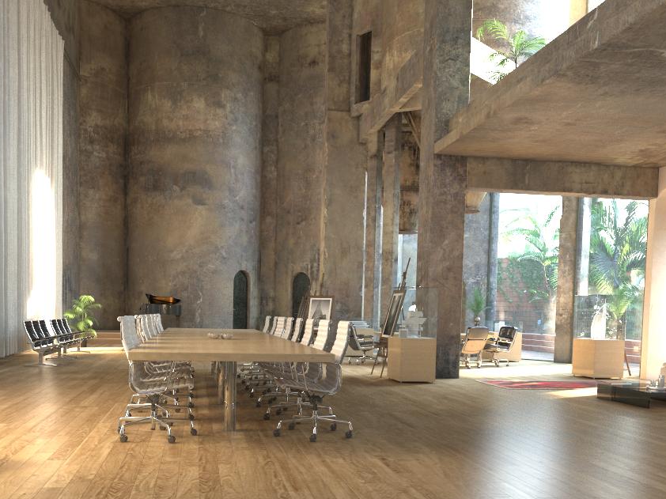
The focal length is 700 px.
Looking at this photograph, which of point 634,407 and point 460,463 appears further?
point 634,407

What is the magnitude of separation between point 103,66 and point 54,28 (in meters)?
5.66

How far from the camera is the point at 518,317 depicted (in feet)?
115

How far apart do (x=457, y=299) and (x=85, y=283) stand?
52.8ft

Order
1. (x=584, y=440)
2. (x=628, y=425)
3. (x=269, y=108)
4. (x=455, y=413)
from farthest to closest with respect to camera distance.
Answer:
(x=269, y=108), (x=455, y=413), (x=628, y=425), (x=584, y=440)

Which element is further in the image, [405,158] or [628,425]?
[405,158]

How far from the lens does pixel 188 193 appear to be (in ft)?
81.3

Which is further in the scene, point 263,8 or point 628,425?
point 263,8

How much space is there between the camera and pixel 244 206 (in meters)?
25.8

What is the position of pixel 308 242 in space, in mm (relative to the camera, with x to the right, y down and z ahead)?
(-922, -244, 25920)

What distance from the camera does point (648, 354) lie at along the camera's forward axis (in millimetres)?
12911

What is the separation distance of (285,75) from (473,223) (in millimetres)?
11365

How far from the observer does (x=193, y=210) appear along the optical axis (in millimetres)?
24750

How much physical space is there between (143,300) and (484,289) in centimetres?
1233

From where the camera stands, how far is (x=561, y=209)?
22.6 metres

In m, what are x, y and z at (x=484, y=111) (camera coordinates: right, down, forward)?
(2.13, -1.92, 10.30)

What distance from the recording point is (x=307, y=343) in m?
7.72

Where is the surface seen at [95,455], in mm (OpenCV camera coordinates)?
(-1755, 1502, 4914)

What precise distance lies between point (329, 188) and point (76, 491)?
51.1ft

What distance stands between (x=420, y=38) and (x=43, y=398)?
11673 millimetres

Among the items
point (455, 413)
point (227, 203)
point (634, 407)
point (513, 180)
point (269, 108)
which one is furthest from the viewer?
point (269, 108)

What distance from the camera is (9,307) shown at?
14.2m

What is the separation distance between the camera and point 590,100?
9324 millimetres
